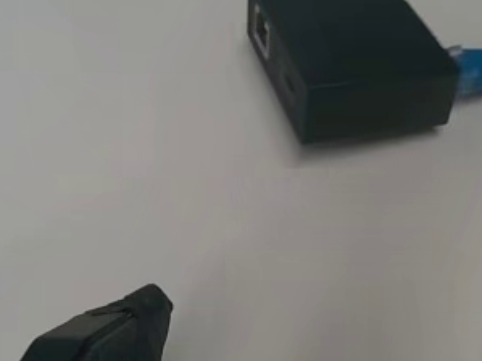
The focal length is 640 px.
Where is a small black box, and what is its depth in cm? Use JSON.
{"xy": [355, 65], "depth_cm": 17.8}
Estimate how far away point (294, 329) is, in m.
0.15
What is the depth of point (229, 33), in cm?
22.0
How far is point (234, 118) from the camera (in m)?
0.19
